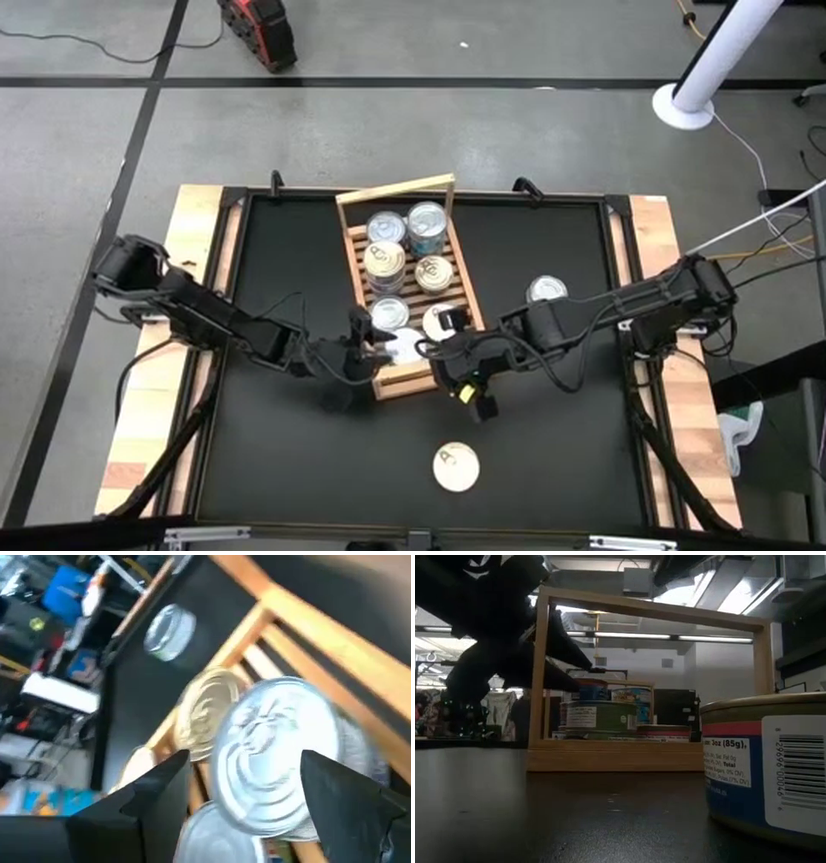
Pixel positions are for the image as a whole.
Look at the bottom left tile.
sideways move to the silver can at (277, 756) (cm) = right: 1.7
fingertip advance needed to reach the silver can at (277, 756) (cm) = 2.6
